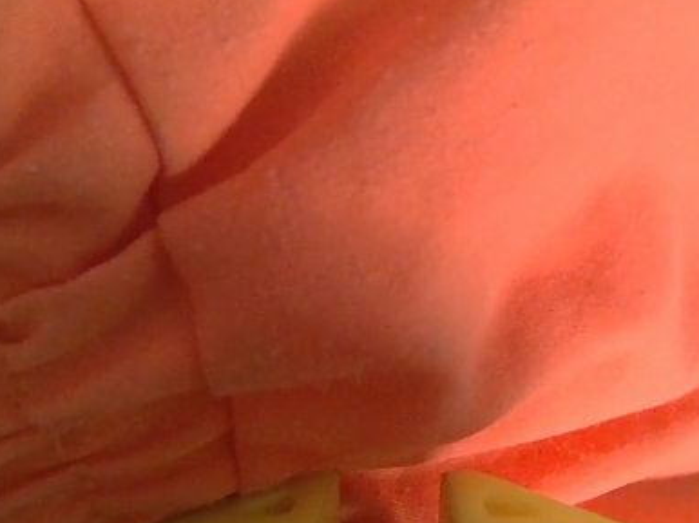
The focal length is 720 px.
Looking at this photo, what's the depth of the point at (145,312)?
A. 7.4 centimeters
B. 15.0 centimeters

A. 7.4 centimeters

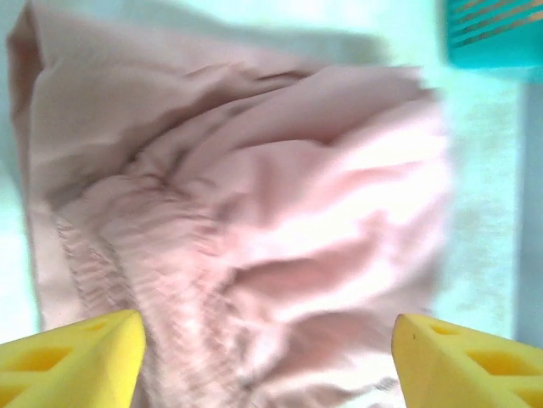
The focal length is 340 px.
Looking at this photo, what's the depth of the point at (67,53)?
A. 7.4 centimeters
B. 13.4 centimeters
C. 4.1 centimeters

B. 13.4 centimeters

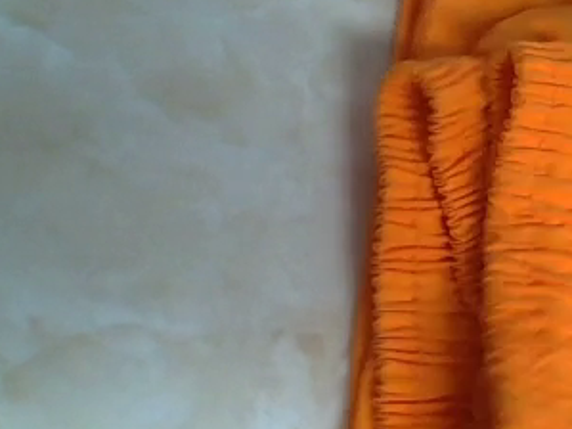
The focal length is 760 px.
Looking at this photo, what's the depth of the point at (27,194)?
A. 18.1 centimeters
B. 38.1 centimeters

A. 18.1 centimeters

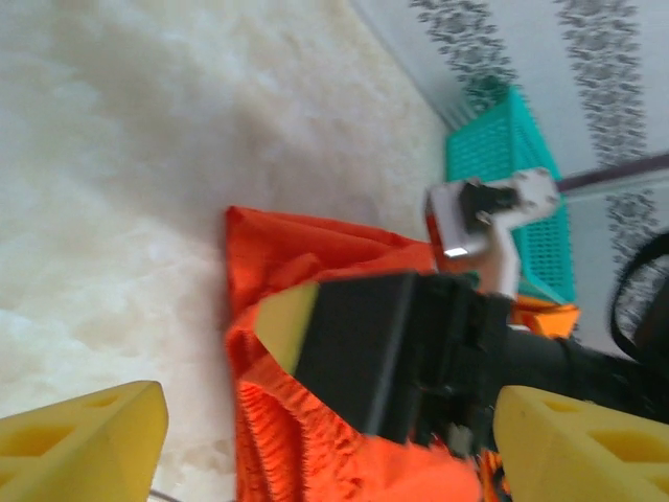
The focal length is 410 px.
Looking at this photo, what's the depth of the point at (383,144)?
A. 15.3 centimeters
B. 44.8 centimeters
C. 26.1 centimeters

B. 44.8 centimeters

